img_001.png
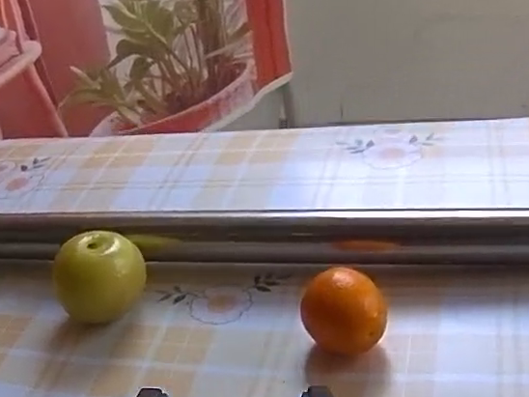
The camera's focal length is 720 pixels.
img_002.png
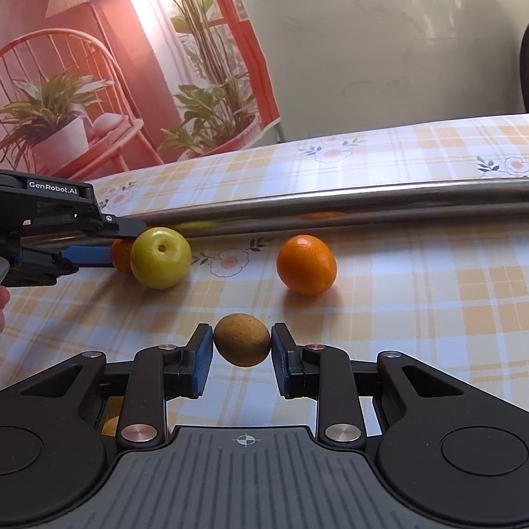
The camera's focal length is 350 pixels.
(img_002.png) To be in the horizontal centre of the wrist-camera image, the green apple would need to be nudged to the right.
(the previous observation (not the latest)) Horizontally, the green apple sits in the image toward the left.
